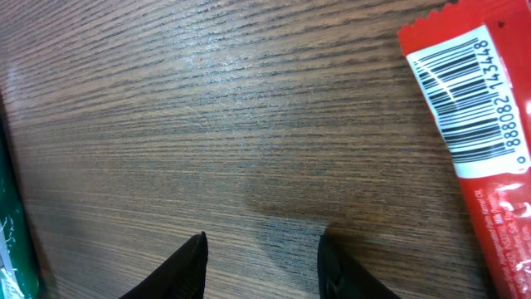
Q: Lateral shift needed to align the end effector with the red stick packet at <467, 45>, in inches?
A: 1.8 inches to the right.
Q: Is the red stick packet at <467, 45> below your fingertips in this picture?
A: No.
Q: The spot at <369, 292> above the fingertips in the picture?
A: No.
